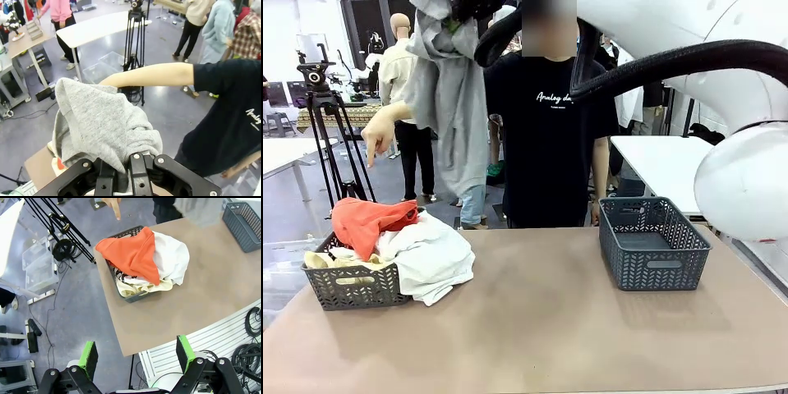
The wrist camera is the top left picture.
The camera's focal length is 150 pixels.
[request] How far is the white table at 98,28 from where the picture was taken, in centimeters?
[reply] 163.8 cm from the camera.
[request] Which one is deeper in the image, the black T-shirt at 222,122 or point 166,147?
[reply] Point 166,147 is farther.
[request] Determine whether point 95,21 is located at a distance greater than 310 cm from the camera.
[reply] No.
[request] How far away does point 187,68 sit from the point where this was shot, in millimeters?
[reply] Point 187,68 sits about 483 mm away.
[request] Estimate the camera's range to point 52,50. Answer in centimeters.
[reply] It's about 286.3 cm away.
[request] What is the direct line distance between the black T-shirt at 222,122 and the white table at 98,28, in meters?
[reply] 1.671 m
